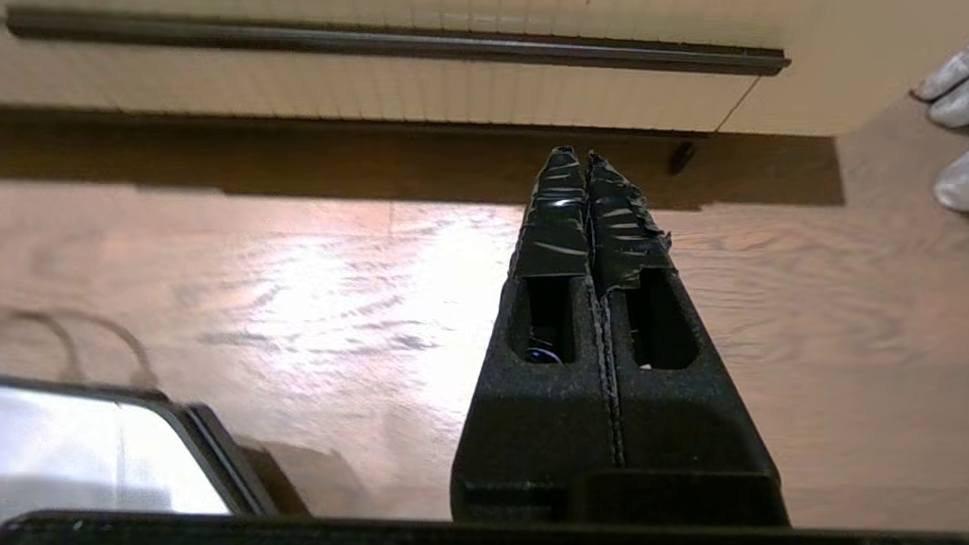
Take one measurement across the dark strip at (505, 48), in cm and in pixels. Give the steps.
Actual size ≈ 59.3 cm
Opposite edges: (2, 22), (787, 63)
Size in the image = √((787 − 2)² + (63 − 22)²) = 786 px
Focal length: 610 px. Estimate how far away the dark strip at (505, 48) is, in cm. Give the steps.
Depth = focal length × actual size ÷ size in the image = 610 × 59.3 ÷ 786 = 46.0 cm
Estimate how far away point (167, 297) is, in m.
0.663
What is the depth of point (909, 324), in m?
0.711
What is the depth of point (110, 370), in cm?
63.3
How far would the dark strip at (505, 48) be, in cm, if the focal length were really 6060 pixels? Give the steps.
Depth = focal length × actual size ÷ size in the image = 6060 × 59.3 ÷ 786 = 457.2 cm
